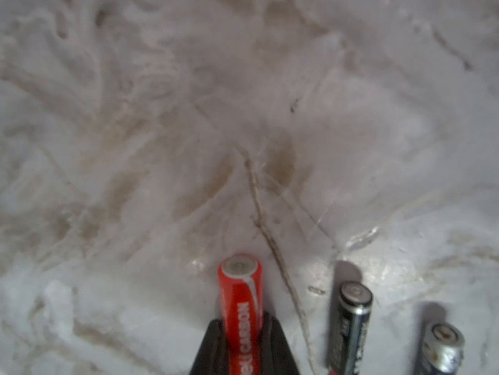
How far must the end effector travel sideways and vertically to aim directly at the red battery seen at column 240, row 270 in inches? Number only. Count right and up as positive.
(-0.1, 1.2)
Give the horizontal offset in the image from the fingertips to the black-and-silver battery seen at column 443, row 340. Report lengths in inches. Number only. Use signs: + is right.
2.5
